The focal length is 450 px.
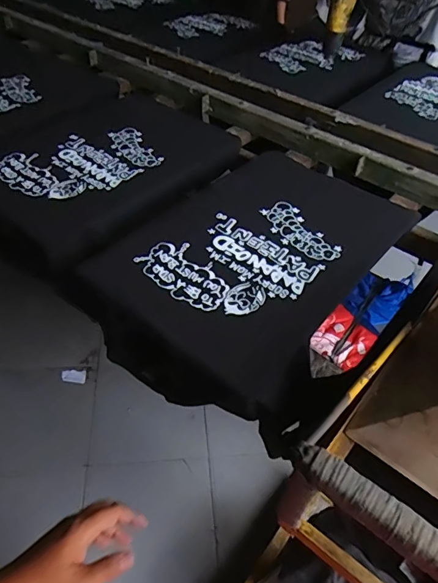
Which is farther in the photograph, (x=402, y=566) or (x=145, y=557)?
(x=145, y=557)

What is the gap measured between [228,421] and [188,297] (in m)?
0.902

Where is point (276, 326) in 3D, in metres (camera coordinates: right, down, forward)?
(0.098, 0.058, 0.763)

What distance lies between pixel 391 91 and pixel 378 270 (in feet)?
1.993

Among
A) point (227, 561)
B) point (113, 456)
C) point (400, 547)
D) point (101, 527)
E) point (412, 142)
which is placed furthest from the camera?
point (113, 456)

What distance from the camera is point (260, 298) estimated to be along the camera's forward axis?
2.578 feet

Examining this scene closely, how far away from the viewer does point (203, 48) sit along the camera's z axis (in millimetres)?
1740

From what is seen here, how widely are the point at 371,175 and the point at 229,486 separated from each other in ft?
3.398

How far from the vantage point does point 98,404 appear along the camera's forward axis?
168.9cm

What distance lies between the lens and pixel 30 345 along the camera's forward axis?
1.932 meters

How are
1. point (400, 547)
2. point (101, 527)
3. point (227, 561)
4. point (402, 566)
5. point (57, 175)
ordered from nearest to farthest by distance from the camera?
point (400, 547) < point (101, 527) < point (402, 566) < point (57, 175) < point (227, 561)

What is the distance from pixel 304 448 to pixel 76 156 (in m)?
0.905

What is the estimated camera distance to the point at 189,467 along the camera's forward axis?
1528 millimetres

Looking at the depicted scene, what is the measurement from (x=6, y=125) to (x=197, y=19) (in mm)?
989

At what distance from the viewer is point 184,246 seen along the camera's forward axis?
0.867m

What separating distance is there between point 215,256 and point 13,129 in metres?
0.777

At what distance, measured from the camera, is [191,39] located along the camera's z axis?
171.4 cm

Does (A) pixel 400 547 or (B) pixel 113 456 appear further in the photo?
(B) pixel 113 456

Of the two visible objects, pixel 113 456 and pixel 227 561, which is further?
pixel 113 456

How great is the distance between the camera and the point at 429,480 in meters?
0.526

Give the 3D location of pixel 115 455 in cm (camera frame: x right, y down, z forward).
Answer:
(-36.7, 58.1, 159.9)

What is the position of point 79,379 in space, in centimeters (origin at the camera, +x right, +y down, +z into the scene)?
(-53.2, 33.6, 172.0)

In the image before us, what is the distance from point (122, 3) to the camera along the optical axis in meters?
1.892
